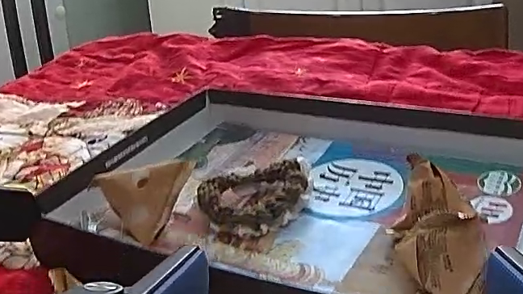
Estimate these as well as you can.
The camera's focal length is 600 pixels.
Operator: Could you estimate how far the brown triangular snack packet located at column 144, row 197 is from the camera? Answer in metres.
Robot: 0.345
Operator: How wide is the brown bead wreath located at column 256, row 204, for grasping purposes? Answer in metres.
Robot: 0.065
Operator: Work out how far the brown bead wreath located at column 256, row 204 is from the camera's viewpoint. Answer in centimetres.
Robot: 35.8
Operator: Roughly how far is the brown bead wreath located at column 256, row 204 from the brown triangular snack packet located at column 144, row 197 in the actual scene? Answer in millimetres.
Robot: 68
